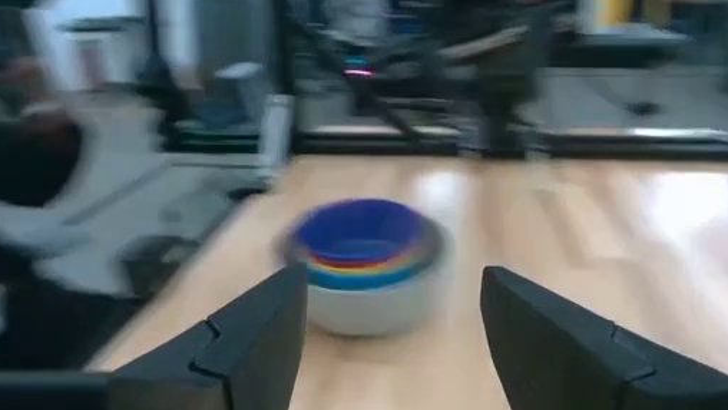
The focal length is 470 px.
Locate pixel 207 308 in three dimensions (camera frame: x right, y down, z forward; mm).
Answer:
(-149, 99, 440)

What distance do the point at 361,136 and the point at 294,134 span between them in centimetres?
12.3

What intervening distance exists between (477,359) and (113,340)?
311 millimetres

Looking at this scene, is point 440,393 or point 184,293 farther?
point 184,293

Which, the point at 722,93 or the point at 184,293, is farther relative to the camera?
the point at 722,93

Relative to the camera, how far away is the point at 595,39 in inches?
40.48

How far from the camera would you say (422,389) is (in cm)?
34.3

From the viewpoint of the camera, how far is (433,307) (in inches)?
16.75

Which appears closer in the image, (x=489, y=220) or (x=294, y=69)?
(x=489, y=220)

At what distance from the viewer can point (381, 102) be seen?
0.795 meters

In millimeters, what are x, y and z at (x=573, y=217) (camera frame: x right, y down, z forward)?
(258, 15, 574)

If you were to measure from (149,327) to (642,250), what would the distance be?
0.503 meters

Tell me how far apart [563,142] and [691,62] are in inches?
178.99

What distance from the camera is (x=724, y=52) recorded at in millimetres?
4090

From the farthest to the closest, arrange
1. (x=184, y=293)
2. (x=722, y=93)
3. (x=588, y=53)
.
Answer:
(x=722, y=93)
(x=588, y=53)
(x=184, y=293)

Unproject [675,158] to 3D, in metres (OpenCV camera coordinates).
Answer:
(0.492, -0.073, 0.733)

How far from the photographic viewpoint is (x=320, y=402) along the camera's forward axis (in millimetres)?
335

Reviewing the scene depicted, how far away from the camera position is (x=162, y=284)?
0.461 meters

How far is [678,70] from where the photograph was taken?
14.305 feet

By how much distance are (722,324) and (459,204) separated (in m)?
0.309

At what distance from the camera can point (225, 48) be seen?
2497mm

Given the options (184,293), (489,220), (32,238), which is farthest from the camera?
(32,238)

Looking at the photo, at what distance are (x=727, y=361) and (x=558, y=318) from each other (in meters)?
0.381
